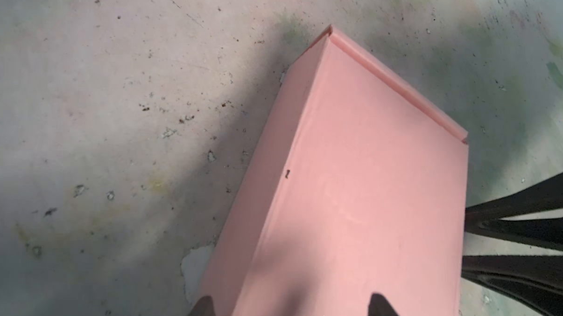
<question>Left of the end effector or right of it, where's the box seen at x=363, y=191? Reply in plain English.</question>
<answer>Compared with the jaws, the box seen at x=363, y=191 is off to the right.</answer>
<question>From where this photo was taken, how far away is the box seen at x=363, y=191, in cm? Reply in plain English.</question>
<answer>The box seen at x=363, y=191 appears at a camera distance of 13 centimeters.</answer>
